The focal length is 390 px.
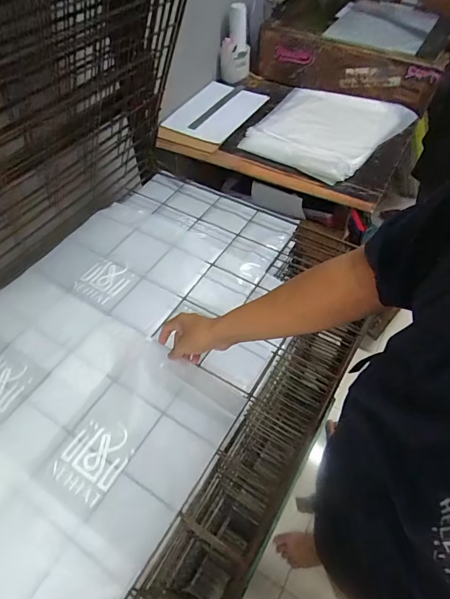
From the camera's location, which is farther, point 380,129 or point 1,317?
point 380,129

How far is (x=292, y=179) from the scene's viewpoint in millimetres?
1040

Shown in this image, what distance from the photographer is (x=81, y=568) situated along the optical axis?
19.37 inches

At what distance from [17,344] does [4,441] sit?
0.169m

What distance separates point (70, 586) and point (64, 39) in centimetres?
77.8

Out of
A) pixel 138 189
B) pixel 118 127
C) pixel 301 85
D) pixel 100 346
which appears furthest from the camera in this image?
pixel 301 85

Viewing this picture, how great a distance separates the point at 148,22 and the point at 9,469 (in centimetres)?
72.2

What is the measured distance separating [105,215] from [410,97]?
0.957 meters

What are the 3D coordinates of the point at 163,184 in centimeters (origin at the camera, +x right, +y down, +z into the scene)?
(-15.2, -28.2, 95.8)

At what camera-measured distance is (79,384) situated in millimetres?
636

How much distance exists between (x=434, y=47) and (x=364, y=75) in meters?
0.336

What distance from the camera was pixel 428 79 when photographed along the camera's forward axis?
1.122 m

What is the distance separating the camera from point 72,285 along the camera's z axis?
758mm

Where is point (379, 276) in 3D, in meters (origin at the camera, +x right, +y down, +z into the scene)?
(0.158, -0.024, 0.397)

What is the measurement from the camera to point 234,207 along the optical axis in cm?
90.1

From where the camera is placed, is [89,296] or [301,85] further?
[301,85]

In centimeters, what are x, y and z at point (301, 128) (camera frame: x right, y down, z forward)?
(22.2, -49.8, 113.4)

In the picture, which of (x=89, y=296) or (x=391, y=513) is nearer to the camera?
(x=391, y=513)

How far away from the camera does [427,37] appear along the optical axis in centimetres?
125.4

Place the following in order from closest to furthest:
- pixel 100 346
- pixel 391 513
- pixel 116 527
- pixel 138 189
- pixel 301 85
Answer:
pixel 391 513 < pixel 116 527 < pixel 100 346 < pixel 138 189 < pixel 301 85

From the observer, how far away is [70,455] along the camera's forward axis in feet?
1.873

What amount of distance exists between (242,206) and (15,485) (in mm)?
677

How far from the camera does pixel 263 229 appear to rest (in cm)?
86.1
